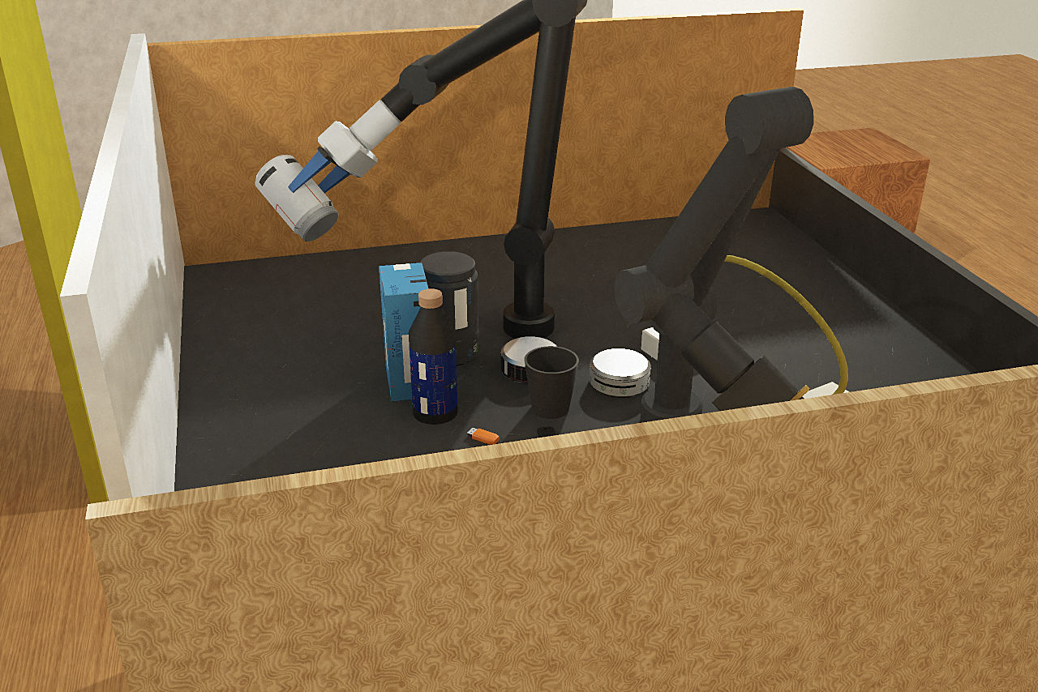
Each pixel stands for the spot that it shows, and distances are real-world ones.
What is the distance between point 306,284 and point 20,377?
1.852m

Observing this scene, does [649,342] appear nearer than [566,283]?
Yes

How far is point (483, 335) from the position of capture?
1.592m

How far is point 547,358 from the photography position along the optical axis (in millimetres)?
1410

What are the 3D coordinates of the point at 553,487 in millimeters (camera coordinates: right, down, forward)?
(31, 126, 923)

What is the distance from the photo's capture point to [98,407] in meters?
0.883

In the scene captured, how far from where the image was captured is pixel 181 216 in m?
1.778

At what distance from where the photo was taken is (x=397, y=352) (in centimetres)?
139.1

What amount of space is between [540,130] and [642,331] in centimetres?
33.4

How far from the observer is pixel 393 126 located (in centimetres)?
158.1

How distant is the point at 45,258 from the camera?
2290 millimetres

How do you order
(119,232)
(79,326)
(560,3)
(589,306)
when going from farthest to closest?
(589,306) → (560,3) → (119,232) → (79,326)

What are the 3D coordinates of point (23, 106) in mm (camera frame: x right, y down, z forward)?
(-1066, -515, 2225)

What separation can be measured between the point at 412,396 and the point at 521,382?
6.65 inches

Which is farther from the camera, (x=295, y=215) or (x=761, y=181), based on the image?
(x=295, y=215)

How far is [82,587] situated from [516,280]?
1.441 m

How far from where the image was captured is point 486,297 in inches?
67.10
